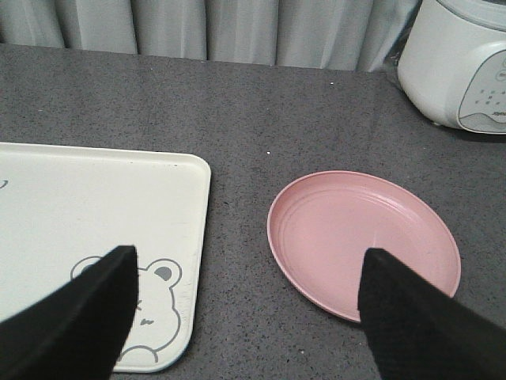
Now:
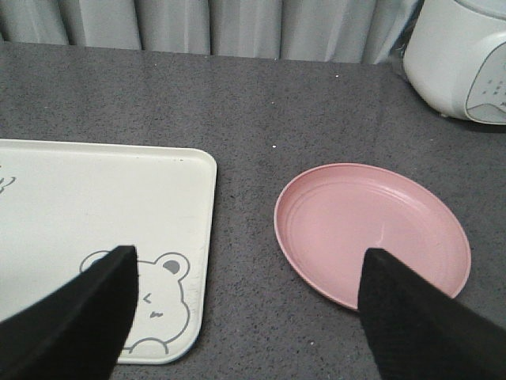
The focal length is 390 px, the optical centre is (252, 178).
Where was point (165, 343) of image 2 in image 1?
[155, 351]
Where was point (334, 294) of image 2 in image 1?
[325, 302]
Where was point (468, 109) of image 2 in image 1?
[460, 118]
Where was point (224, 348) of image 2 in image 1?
[214, 356]
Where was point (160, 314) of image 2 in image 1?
[151, 322]
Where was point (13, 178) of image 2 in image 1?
[5, 182]
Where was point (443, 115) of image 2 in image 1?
[435, 123]
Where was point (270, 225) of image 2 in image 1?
[263, 232]
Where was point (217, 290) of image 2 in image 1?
[208, 298]
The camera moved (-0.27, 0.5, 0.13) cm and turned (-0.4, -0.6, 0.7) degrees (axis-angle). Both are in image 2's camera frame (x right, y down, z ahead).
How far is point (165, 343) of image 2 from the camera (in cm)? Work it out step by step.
In image 1: (155, 351)
Lens distortion: small
With the camera's turn undone = (155, 351) rotated by (0.4, 0.6, -0.7) degrees = (162, 348)
Disparity in y = 348 - 343 = 5 px, too small to triangulate
Depth by eye ≈ 33.0 cm
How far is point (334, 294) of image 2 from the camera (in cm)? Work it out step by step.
In image 1: (325, 302)
Lens distortion: small
With the camera's turn undone = (325, 302) rotated by (0.4, 0.6, -0.7) degrees = (331, 298)
Disparity in y = 298 - 294 = 4 px, too small to triangulate
Depth by eye ≈ 36.5 cm
